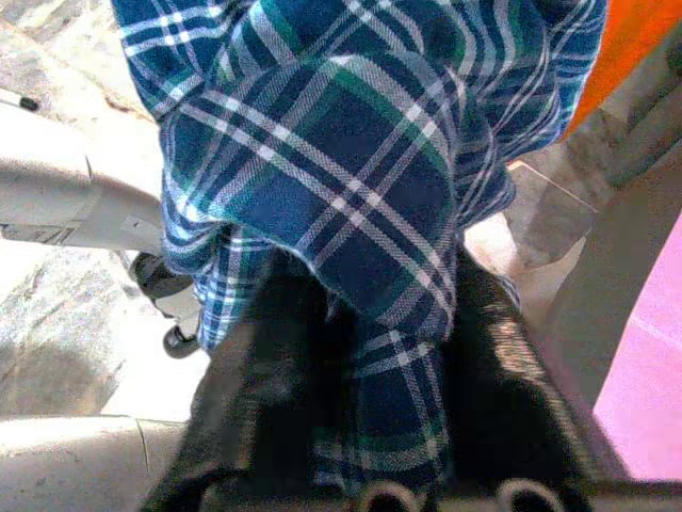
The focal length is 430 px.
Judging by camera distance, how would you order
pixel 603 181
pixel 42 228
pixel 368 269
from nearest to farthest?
1. pixel 368 269
2. pixel 42 228
3. pixel 603 181

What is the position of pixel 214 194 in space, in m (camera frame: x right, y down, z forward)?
(-0.019, -0.008, 0.065)

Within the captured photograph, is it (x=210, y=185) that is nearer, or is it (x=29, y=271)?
(x=210, y=185)

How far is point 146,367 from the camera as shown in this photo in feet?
2.609

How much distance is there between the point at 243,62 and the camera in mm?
79

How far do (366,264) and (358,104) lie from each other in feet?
0.073

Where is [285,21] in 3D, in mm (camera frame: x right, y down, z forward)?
(-9, -38, 73)

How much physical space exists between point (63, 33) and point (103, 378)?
0.929 meters

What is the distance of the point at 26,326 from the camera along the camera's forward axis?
0.825 m

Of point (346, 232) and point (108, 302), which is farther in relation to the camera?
point (108, 302)

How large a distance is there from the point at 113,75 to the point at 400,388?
1261 mm

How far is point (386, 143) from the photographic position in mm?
61

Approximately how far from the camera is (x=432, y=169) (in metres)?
0.062

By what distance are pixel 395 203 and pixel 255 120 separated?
0.077 feet

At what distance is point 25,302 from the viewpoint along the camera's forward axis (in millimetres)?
845

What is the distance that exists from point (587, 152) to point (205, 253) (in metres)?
1.147

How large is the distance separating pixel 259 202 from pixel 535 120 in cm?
6.5

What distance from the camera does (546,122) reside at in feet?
0.314

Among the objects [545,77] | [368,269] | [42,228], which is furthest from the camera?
[42,228]

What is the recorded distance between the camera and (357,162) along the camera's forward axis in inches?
2.40

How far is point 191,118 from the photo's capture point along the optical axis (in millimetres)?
67

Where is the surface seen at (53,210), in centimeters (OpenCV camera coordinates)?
(-21.1, -2.9, 32.1)

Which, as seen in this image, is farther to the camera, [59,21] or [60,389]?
[59,21]
